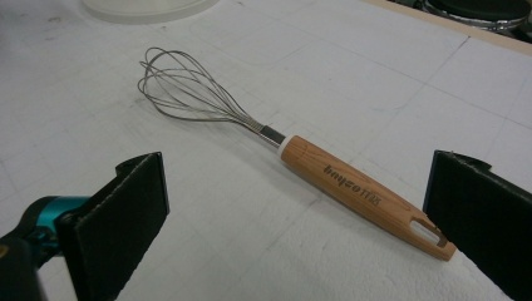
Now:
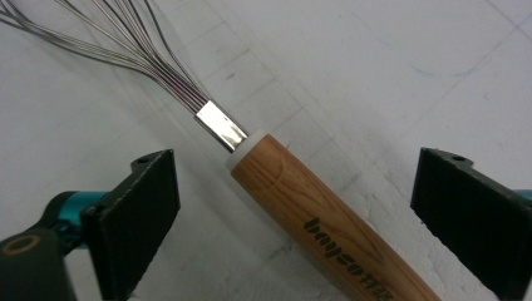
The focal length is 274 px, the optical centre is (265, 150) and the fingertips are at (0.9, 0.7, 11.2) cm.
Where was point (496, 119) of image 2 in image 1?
[427, 126]
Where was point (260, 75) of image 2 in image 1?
[286, 122]
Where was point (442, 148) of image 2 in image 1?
[399, 143]
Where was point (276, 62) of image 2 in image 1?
[294, 115]
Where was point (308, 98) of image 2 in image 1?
[314, 129]
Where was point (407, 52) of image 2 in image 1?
[365, 102]
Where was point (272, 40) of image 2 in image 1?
[290, 106]
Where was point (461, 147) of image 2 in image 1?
[410, 141]
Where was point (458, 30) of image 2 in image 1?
[392, 89]
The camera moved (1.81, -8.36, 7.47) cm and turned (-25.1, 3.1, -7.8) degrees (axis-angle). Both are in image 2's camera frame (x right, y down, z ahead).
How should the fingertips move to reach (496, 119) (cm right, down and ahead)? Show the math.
Match in image 1: (427, 126)
Lens distortion: small
Without the rotation = (427, 126) rotated by (25.1, -3.1, 7.8) degrees = (437, 20)
Disparity in y = 20 - 119 = -99 px
Pixels from centre = 20 - 150 = -130 px
Depth = (focal length * move down - pixels from centre * move ahead) / disparity = (274 * (-8.36) - (-130) * 7.47) / (-99) = (-2290.64 - (-971.1)) / (-99) = -1319.54 / (-99) = 13.3 cm
Right of the camera = (x - centre x) * depth / focal length = (496 - 265) * 13.3 / 274 = 11.2 cm
Down from the camera = (y - centre y) * depth / focal length = (119 - 150) * 13.3 / 274 = -1.5 cm
Offset = (right, down, depth) - fingertips = (11.2, -1.5, 13.3) - (0.9, 0.7, 11.2) = (10.3, -2.2, 2.1) cm
Between the fingers? no
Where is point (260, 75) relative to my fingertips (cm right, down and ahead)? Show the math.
Match in image 1: (286, 122)
Lens distortion: small
Without the rotation = (286, 122) rotated by (25.1, -3.1, 7.8) degrees = (286, -11)
Disparity in y = -11 - 75 = -86 px
Pixels from centre = -11 - 150 = -161 px
Depth = (focal length * move down - pixels from centre * move ahead) / disparity = (274 * (-8.36) - (-161) * 7.47) / (-86) = (-2290.64 - (-1202.67)) / (-86) = -1087.97 / (-86) = 12.7 cm
Right of the camera = (x - centre x) * depth / focal length = (260 - 265) * 12.7 / 274 = -0.2 cm
Down from the camera = (y - centre y) * depth / focal length = (75 - 150) * 12.7 / 274 = -3.5 cm
Offset = (right, down, depth) - fingertips = (-0.2, -3.5, 12.7) - (0.9, 0.7, 11.2) = (-1.1, -4.2, 1.5) cm
Between the fingers? no
